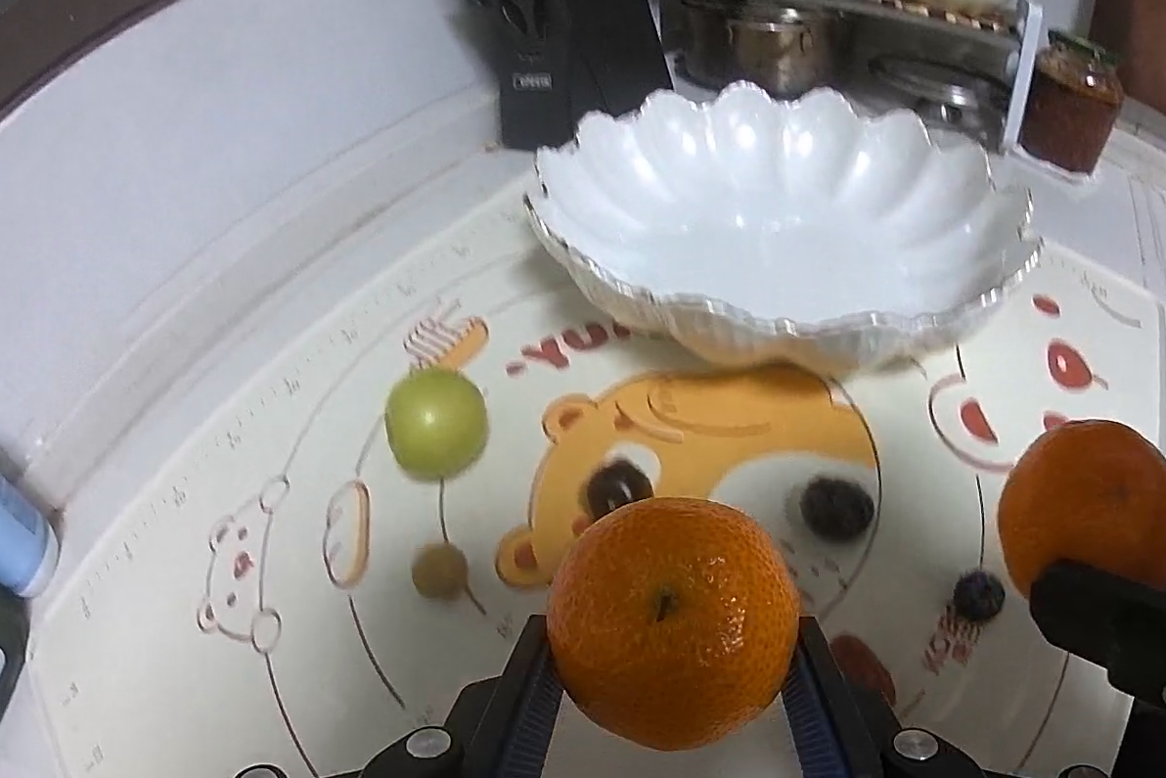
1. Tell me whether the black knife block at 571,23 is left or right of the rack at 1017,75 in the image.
left
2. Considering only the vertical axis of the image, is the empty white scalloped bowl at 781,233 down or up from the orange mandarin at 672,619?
up
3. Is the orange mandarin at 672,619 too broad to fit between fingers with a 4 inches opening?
no
